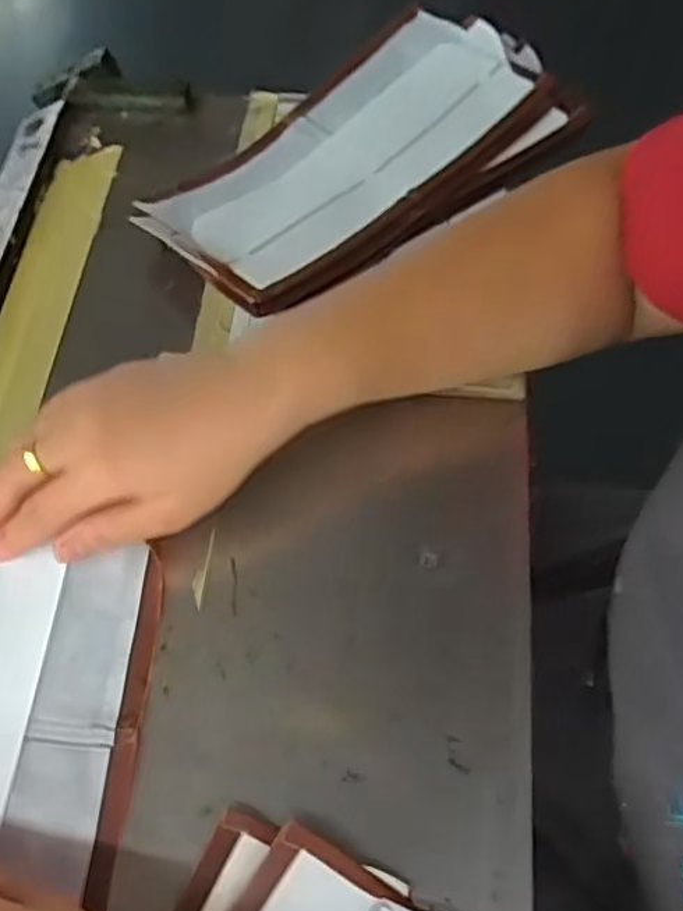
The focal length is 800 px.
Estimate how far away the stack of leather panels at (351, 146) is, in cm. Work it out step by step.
Edge pixels: (200, 276), (528, 47)
Actual size ≈ 22.2 cm
Size in pixels = √((528 − 200)² + (276 − 47)²) = 400 px
Distance from the camera = focal length × actual size ÷ size in pixels = 800 × 22.2 ÷ 400 = 44.4 cm
